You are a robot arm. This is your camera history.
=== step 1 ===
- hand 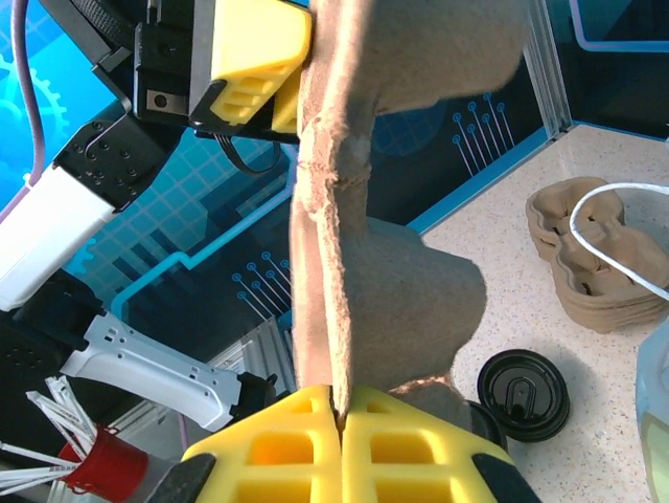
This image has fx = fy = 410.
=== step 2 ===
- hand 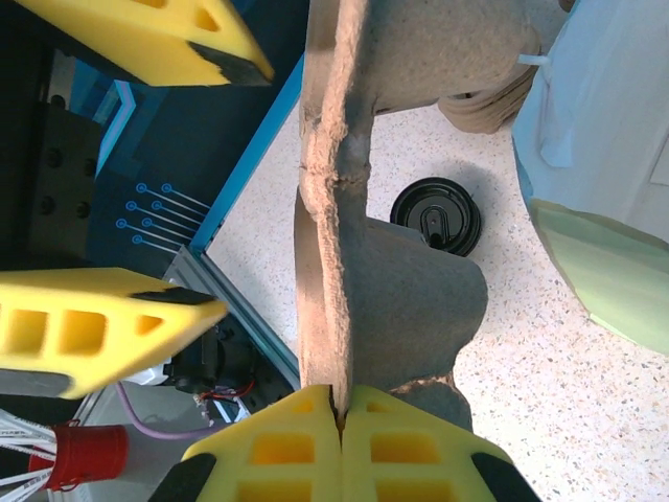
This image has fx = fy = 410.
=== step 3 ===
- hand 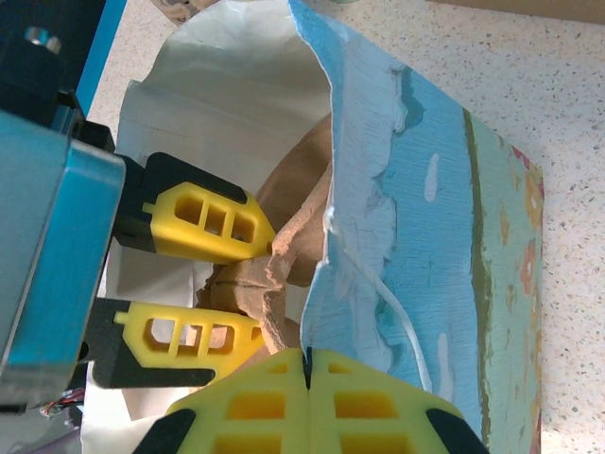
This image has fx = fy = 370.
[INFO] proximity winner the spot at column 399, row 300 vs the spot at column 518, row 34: the spot at column 399, row 300
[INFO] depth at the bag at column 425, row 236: 15.1 centimetres
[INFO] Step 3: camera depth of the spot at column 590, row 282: 28.9 centimetres
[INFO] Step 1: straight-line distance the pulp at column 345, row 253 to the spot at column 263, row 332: 80.1 centimetres
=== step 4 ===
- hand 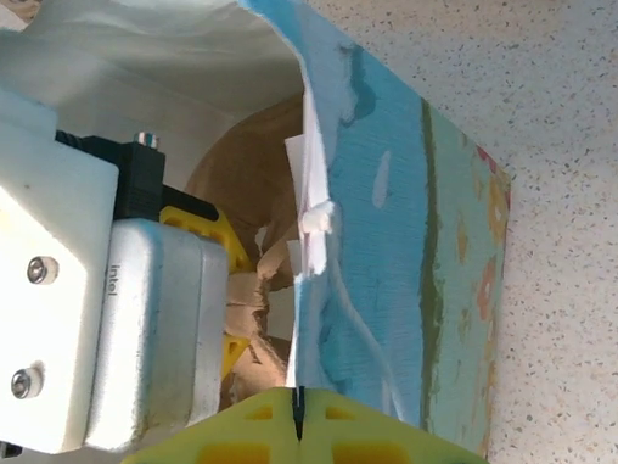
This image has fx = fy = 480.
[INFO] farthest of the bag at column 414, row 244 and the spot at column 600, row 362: the spot at column 600, row 362
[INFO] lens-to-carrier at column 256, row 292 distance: 16.9 centimetres
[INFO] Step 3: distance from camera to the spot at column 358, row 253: 11.8 centimetres
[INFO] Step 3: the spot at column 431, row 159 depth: 15.4 centimetres
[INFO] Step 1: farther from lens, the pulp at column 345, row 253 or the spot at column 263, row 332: the spot at column 263, row 332
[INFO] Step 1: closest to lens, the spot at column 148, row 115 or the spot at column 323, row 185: the spot at column 323, row 185
